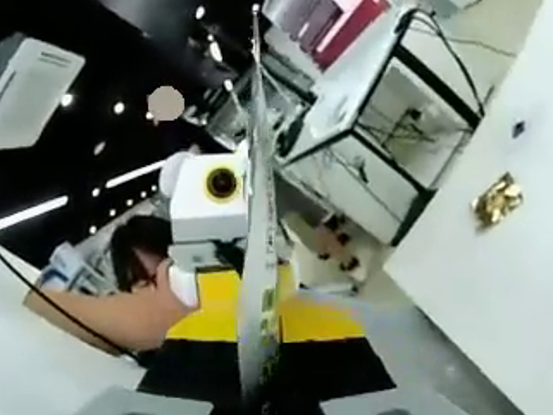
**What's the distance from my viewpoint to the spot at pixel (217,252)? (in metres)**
0.253

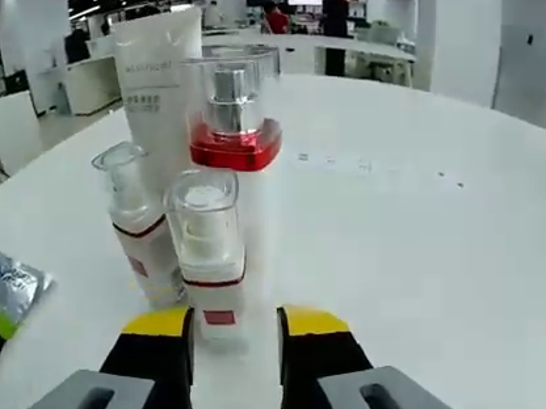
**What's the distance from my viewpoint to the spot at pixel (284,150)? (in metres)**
0.385

